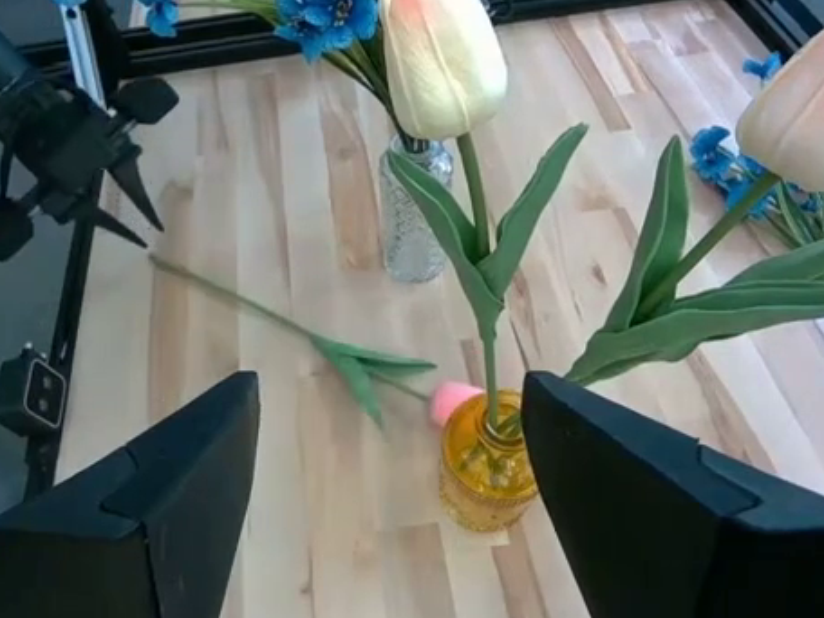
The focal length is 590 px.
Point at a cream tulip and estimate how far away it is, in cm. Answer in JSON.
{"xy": [443, 47], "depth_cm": 15.6}
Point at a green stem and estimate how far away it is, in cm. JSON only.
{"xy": [763, 183], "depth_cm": 15.7}
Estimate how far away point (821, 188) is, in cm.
14.2
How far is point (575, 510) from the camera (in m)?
0.088
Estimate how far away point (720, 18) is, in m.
0.660
